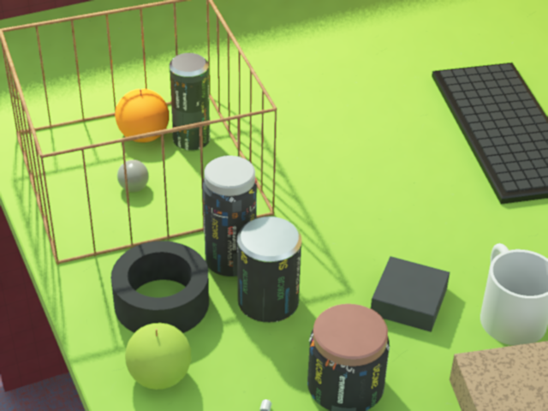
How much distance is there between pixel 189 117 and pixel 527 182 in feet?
1.52

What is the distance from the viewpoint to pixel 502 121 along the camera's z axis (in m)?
1.62

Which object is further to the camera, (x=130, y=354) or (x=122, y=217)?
(x=122, y=217)

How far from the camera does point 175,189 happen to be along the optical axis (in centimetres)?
151.8

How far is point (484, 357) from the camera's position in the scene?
1245 millimetres

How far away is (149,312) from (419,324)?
0.32 meters

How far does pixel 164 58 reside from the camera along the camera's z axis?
1751 millimetres

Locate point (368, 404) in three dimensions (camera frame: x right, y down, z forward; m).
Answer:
(0.103, 0.217, 1.231)

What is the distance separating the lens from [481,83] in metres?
1.69

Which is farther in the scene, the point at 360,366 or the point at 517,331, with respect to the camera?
the point at 517,331

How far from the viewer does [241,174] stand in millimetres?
1314

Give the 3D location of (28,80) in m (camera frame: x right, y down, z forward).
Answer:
(-0.369, -0.188, 1.700)

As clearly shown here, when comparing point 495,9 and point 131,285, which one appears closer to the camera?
point 131,285

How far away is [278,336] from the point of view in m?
1.32

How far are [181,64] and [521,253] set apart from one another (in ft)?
1.69

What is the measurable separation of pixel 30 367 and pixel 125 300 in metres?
1.14

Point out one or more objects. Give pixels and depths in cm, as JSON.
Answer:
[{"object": "mug", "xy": [512, 309], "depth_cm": 128.4}, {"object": "keyboard", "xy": [500, 128], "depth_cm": 160.8}]

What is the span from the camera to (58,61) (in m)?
1.74
